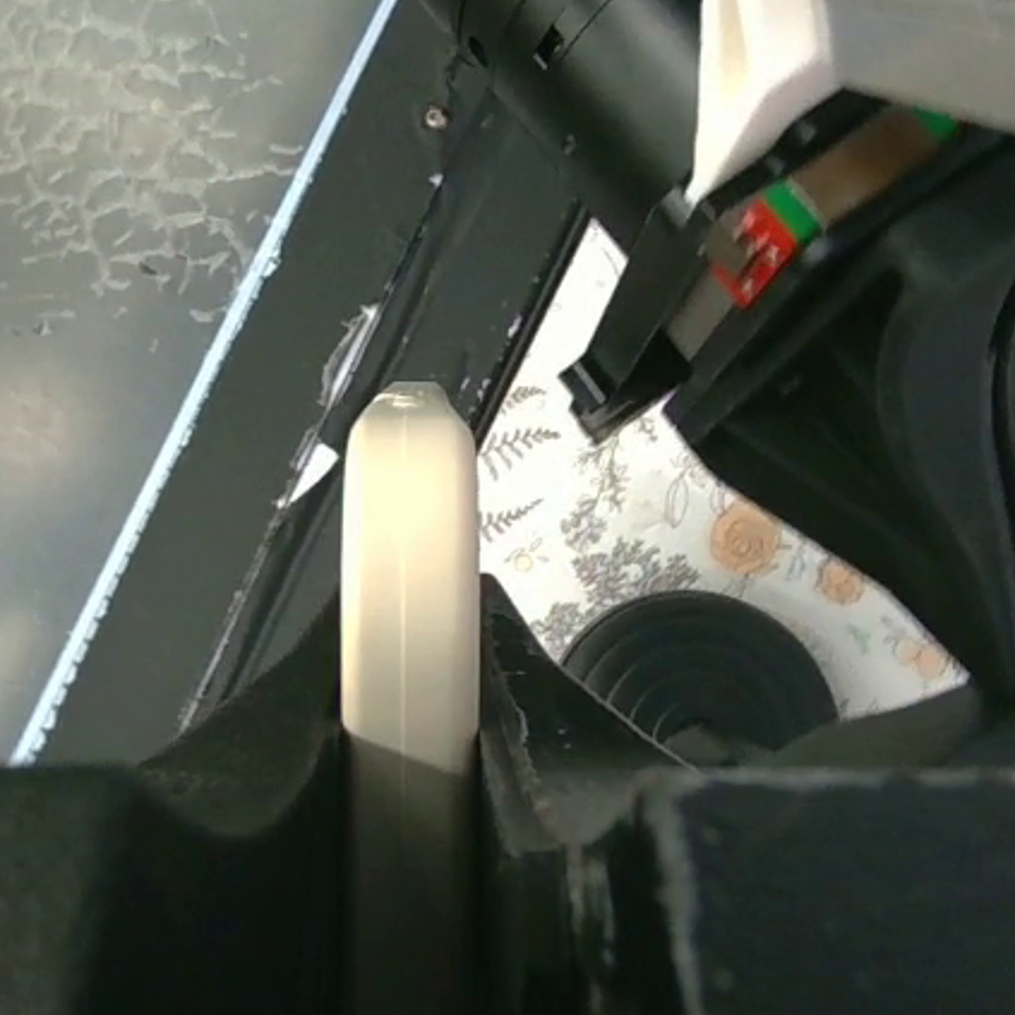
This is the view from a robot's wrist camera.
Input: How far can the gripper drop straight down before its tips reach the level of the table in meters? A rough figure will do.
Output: About 0.29 meters.
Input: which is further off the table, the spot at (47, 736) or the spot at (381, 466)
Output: The spot at (381, 466).
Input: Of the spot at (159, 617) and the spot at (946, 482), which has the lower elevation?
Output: The spot at (159, 617).
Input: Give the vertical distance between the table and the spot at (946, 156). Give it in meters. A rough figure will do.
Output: About 0.30 meters.
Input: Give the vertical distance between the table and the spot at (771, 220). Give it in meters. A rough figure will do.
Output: About 0.31 meters.
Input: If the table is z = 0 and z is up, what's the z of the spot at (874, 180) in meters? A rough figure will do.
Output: About 0.31 meters.
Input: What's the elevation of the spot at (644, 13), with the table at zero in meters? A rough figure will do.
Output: About 0.28 meters.
